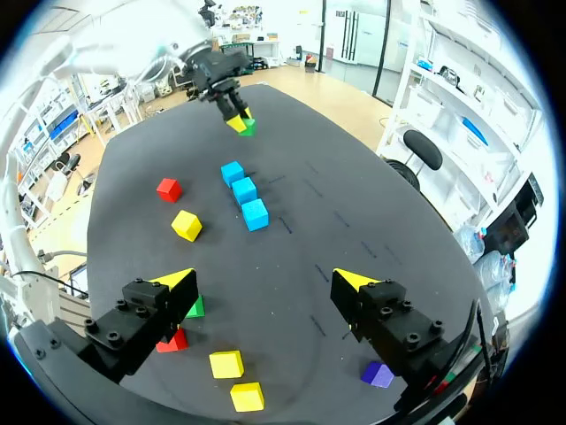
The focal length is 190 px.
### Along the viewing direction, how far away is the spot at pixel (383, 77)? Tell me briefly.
Close to 247.4 cm.

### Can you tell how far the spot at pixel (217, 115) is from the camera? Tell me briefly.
Around 49.3 cm.

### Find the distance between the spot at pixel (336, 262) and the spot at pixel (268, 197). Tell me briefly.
My estimate is 15.0 cm.

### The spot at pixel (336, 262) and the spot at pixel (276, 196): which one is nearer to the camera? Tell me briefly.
The spot at pixel (336, 262), I think.

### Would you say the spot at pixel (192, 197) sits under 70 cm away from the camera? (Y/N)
Y

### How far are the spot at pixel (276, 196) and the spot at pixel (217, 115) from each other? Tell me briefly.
Roughly 35.4 cm.

